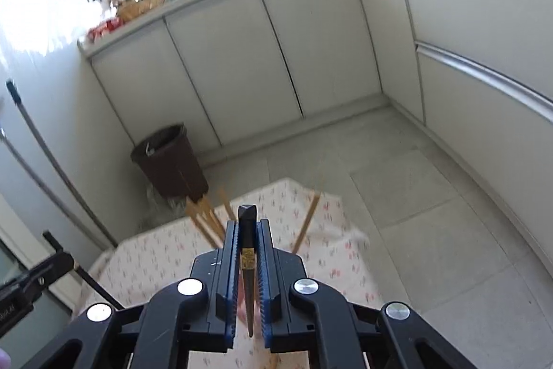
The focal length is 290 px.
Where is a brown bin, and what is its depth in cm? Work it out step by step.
Location: (164, 156)
Edge pixels: (147, 177), (196, 158)
Size in pixels = √((196 - 147)² + (177 - 158)²) = 53 px
Real size ≈ 21.2 cm
Distance = focal length · real size / size in pixels = 290 · 21.2 / 53 = 116.0 cm
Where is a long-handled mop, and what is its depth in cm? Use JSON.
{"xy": [11, 85], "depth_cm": 56.9}
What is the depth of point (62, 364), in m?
0.045
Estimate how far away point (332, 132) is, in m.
1.303
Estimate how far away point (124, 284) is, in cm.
57.4
